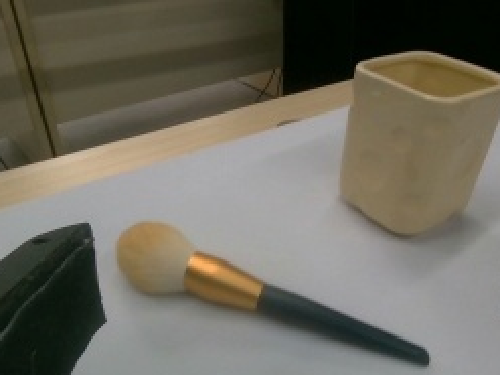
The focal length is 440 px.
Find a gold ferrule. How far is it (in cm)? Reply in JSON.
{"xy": [219, 282], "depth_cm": 25.5}
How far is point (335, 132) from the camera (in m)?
0.463
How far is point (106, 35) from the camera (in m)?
1.382
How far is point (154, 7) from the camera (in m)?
1.430
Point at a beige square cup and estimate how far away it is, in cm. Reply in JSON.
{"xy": [428, 98], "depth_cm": 25.9}
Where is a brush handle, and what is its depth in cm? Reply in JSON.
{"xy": [284, 307], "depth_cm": 24.9}
